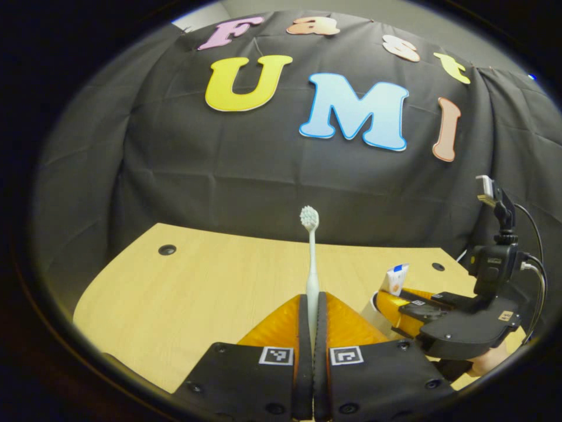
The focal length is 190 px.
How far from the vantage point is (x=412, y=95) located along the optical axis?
47.0 cm

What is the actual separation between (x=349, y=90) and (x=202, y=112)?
21.62 inches

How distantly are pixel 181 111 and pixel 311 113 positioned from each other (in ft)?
1.72

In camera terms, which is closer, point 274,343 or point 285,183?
point 274,343

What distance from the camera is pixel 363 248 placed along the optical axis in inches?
24.05

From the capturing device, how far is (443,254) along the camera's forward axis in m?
0.54

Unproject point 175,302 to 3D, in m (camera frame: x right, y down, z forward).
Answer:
(-0.239, 0.216, 0.313)

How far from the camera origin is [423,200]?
613 millimetres

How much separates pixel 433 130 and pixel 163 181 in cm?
114.5

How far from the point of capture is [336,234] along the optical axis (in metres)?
0.70

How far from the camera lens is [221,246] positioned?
56.9cm

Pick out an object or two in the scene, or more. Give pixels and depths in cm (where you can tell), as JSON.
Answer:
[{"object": "wooden desktop", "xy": [195, 287], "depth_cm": 37.4}, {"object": "pale toothbrush", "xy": [311, 246]}]

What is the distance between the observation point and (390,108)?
0.51 m

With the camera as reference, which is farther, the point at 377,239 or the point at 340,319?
the point at 377,239

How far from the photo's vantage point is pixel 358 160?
0.60 meters

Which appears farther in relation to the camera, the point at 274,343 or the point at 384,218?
the point at 384,218

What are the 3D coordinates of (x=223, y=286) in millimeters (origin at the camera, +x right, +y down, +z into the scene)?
(-141, 196, 396)

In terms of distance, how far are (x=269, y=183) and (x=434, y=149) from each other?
675 mm
